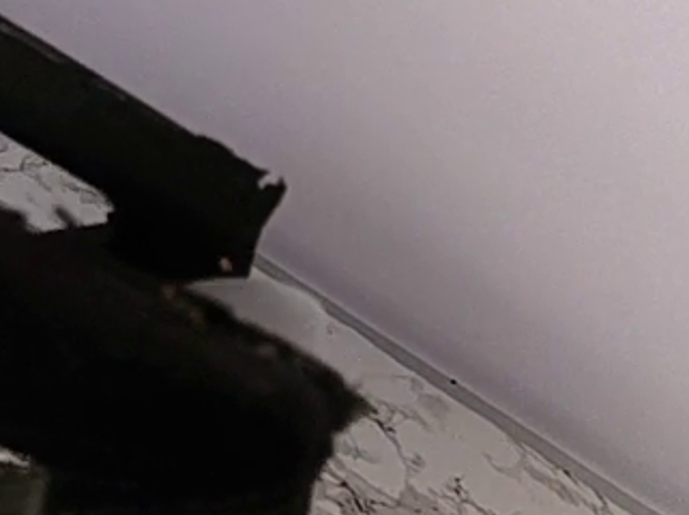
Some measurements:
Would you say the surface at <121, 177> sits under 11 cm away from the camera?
Yes

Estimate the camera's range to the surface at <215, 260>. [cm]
In camera coordinates, the surface at <215, 260> has a depth of 8.2 cm.

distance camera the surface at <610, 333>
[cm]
From the lens, the surface at <610, 333> is about 55.0 cm away.

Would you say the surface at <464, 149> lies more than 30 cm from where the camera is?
Yes

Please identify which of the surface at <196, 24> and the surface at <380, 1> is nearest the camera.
Between the surface at <196, 24> and the surface at <380, 1>, the one that comes first in depth is the surface at <380, 1>.

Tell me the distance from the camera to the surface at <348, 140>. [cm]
Looking through the camera, the surface at <348, 140> is about 58.9 cm away.

